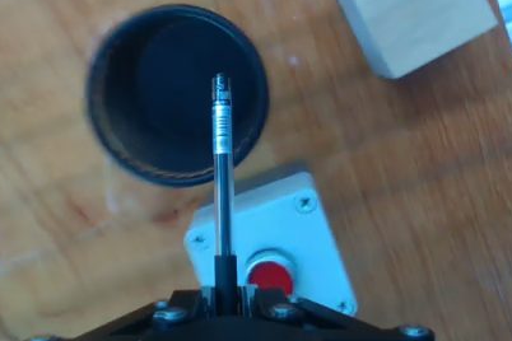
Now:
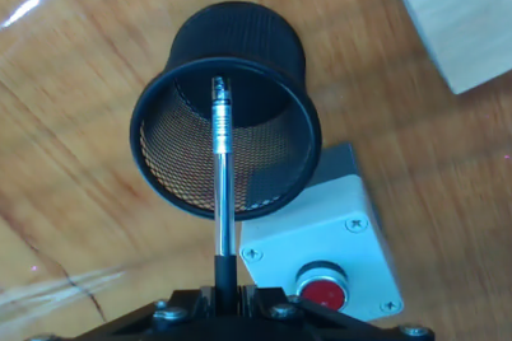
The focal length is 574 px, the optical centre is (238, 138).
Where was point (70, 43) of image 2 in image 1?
[40, 52]
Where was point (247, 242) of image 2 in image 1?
[195, 228]
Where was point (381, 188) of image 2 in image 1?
[337, 215]
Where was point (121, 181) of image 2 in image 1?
[74, 202]
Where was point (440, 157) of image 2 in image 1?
[392, 180]
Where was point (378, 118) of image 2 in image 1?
[331, 137]
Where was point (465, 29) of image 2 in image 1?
[399, 14]
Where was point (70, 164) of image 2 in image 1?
[23, 182]
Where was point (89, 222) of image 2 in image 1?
[35, 251]
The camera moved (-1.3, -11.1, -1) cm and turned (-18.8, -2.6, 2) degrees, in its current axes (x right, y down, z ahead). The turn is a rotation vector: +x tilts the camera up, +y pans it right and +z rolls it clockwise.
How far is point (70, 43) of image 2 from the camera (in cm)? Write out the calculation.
Same point in image 1: (40, 52)
Lens distortion: small
With the camera's turn undone = (40, 52) rotated by (18.8, 2.6, -2) degrees = (42, -148)
Shift in y = -148 - 43 = -191 px
Pixels from centre = -148 - 138 = -286 px
Depth = (focal length × move down - pixels from centre × move ahead) / shift = (574 × (-11.1) - (-286) × (-1)) / (-191) = (-6371.4 - 286) / (-191) = -6657.4 / (-191) = 34.9 cm
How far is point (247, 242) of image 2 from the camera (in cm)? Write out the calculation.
Same point in image 1: (195, 228)
Lens distortion: small
With the camera's turn undone = (195, 228) rotated by (18.8, 2.6, -2) degrees = (221, 39)
Shift in y = 39 - 242 = -203 px
Pixels from centre = 39 - 138 = -99 px
Depth = (focal length × move down - pixels from centre × move ahead) / shift = (574 × (-11.1) - (-99) × (-1)) / (-203) = (-6371.4 - 99) / (-203) = -6470.4 / (-203) = 31.9 cm
